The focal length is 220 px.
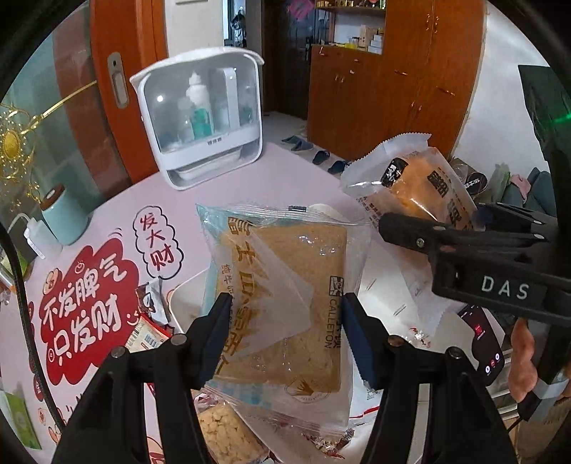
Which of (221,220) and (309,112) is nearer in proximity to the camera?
(221,220)

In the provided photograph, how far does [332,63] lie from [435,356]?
206.7 cm

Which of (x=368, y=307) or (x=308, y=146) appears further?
(x=308, y=146)

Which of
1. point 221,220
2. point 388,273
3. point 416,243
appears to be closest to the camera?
point 416,243

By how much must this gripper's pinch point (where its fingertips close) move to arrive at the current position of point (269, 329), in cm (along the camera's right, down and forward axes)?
(-0.7, 1.0, -2.4)

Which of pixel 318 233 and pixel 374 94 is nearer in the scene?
pixel 318 233

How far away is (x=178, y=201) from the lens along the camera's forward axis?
0.45m

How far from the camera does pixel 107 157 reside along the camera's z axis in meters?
0.42

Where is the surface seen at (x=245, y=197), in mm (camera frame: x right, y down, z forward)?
(-81, -93, 451)

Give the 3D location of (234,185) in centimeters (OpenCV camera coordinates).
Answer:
(-11.2, -12.9, 48.0)

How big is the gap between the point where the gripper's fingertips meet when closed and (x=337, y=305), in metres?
0.04

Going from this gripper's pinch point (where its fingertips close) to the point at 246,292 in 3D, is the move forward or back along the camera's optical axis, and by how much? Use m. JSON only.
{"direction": "back", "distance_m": 0.019}

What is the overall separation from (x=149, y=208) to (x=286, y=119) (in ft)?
8.92

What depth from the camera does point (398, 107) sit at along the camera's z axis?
1.23 meters

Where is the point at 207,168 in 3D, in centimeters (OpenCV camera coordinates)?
(-17.6, -16.9, 46.3)

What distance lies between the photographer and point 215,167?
0.48m

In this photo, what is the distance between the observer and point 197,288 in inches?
9.44

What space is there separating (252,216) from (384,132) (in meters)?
1.77

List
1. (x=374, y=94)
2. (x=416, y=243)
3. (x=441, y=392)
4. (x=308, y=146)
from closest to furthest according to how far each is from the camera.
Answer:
1. (x=441, y=392)
2. (x=416, y=243)
3. (x=374, y=94)
4. (x=308, y=146)

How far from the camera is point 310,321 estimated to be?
104mm

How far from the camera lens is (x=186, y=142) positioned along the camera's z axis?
392 mm

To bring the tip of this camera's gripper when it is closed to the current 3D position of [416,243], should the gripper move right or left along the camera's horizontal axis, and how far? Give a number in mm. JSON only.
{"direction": "right", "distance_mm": 70}

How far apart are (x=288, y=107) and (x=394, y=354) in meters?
3.27

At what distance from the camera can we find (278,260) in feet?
0.36

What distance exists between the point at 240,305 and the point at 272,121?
9.740ft

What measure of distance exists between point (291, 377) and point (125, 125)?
24.85 inches

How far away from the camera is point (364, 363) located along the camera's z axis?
0.07m
